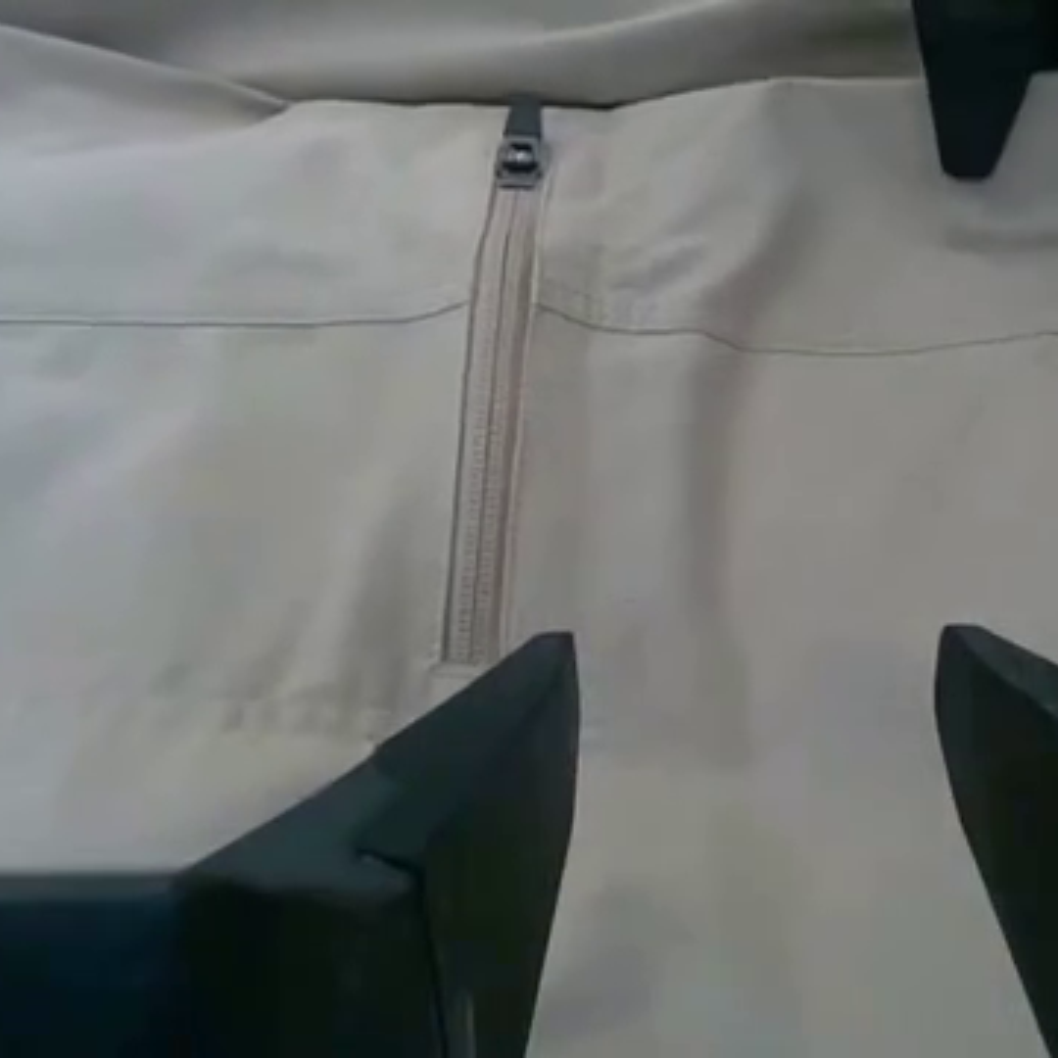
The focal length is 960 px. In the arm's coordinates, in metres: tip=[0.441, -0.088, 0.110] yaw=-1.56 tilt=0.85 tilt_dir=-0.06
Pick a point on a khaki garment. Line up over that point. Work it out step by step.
Khaki garment: pixel (57, 539)
Going straight down, the gripper lands at: (675, 847)
Gap right in the picture: about -0.145 m
Gap up in the picture: about 0.067 m
Picture right, in the arm's axes = (cos(yaw), sin(yaw)) = (cos(-1.56), sin(-1.56)) = (0.011, -1.000)
Picture up, in the arm's axes = (-sin(yaw), cos(yaw)) = (1.000, 0.011)
Move = gap right * picture right + gap up * picture up = -0.145 * (0.011, -1.000) + 0.067 * (1.000, 0.011) = (0.065, 0.146) m
Target = tip + move = (0.441, -0.088) + (0.065, 0.146) = (0.506, 0.058) m
Distance to move = sqrt(0.065^2 + 0.146^2) = 0.160 m
Lined up already (within 0.02 m)? 0.160 >= 0.02, so no
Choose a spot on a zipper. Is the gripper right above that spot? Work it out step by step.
Zipper: pixel (506, 245)
Going straight down, the gripper lands at: (675, 847)
Gap right in the picture: about -0.046 m
Gap up in the picture: about 0.155 m
Picture right, in the arm's axes = (cos(yaw), sin(yaw)) = (cos(-1.56), sin(-1.56)) = (0.011, -1.000)
Picture up, in the arm's axes = (-sin(yaw), cos(yaw)) = (1.000, 0.011)
Move = gap right * picture right + gap up * picture up = -0.046 * (0.011, -1.000) + 0.155 * (1.000, 0.011) = (0.154, 0.048) m
Target = tip + move = (0.441, -0.088) + (0.154, 0.048) = (0.595, -0.040) m
Distance to move = sqrt(0.154^2 + 0.048^2) = 0.161 m
Lined up (within 0.02 m)? 0.161 >= 0.02, so no
